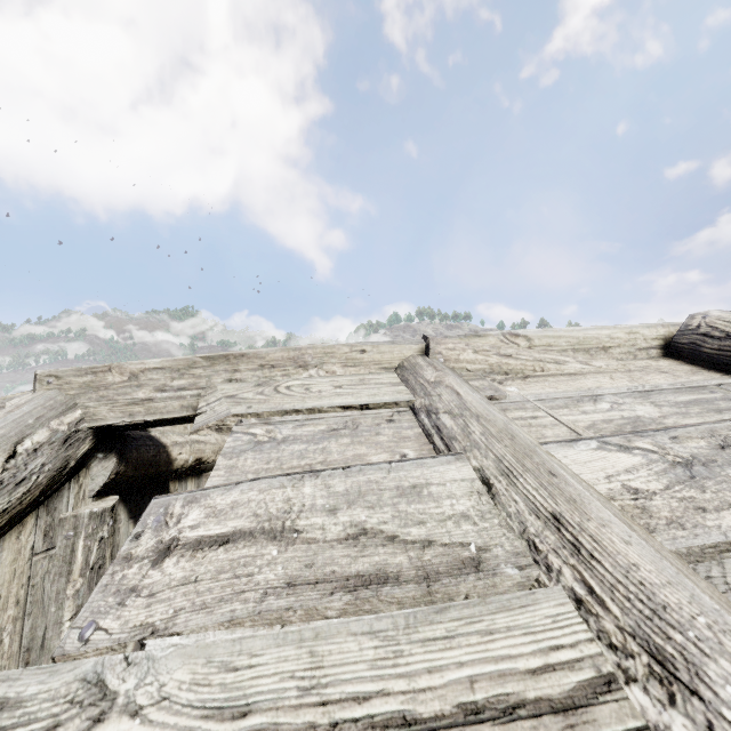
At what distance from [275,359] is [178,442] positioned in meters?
1.87

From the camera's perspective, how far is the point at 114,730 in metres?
0.68

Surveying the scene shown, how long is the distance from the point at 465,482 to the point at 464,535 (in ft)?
0.78

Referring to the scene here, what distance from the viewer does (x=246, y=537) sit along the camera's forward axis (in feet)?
3.62

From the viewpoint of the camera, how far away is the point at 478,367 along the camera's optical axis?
245 centimetres

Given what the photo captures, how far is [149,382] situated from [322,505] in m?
1.81

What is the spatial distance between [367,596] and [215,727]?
1.21 feet

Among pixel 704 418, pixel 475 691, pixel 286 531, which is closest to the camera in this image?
pixel 475 691

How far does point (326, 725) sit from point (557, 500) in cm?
79

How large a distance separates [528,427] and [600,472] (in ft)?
1.57

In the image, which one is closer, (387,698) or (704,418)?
(387,698)

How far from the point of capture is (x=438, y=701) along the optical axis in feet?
2.20

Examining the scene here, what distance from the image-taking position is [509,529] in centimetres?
106

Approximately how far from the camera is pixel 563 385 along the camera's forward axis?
2.23 m

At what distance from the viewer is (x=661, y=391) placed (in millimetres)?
2080

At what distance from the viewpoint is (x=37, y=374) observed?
2.39 meters

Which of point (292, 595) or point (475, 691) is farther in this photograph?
point (292, 595)

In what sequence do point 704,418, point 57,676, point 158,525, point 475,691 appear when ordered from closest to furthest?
point 475,691
point 57,676
point 158,525
point 704,418

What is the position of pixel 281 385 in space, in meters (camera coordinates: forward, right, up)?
(2.35, -0.54, -0.13)

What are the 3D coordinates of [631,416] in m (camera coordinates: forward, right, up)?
(1.80, 1.31, -0.25)

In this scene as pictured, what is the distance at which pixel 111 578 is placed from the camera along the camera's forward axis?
101cm

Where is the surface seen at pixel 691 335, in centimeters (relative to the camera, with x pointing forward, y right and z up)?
(255, 228, 21)

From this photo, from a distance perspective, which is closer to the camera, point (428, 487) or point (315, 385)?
point (428, 487)
